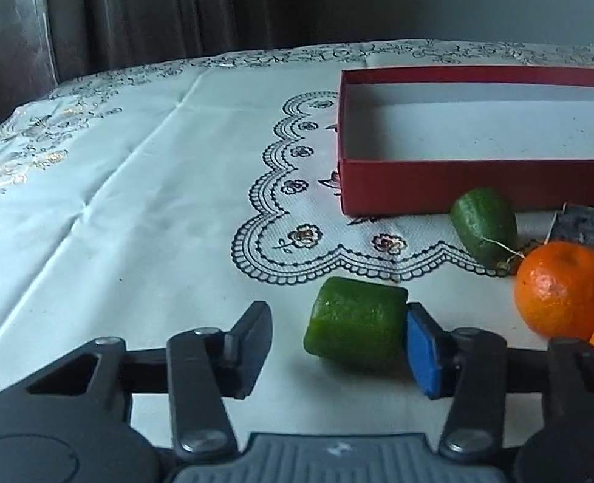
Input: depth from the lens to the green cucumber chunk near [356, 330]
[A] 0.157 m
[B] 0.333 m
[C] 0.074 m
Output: [A]
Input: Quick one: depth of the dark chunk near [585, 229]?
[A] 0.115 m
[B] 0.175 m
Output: [B]
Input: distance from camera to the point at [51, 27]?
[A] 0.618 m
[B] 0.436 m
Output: [A]
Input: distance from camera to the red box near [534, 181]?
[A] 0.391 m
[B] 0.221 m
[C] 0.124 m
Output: [B]
